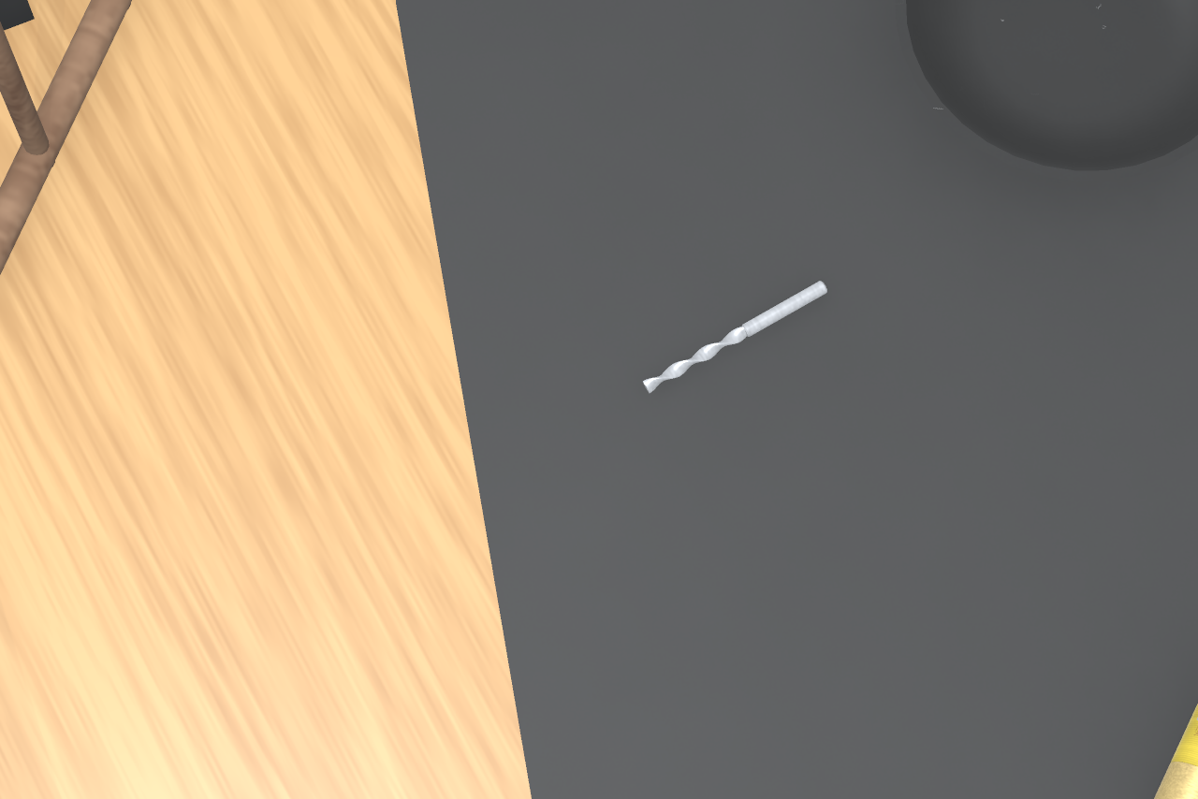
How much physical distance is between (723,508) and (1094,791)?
12.2cm

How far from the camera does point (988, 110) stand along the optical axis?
0.874 metres

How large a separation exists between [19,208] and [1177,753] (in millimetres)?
340

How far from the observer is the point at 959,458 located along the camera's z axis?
33.41 inches

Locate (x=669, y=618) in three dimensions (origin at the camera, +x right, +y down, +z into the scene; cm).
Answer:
(1.9, 5.8, 83.4)

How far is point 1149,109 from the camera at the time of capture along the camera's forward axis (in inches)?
34.48

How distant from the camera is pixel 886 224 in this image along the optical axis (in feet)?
2.854

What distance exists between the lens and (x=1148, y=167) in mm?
855

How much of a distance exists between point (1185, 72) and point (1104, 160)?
0.039 meters

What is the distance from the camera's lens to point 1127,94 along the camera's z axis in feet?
2.880

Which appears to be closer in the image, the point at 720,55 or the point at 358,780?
the point at 358,780

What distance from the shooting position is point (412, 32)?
0.887m

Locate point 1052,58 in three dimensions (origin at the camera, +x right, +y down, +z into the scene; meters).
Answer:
(0.126, -0.095, 0.881)

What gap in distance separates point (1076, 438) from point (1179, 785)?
0.101m

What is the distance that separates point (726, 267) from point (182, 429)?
0.154 metres

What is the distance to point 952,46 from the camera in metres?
0.880

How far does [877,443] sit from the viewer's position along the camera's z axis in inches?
33.46

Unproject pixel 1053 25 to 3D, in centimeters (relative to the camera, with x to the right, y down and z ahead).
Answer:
(12.7, -10.4, 88.5)

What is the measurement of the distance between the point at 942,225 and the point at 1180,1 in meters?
0.095
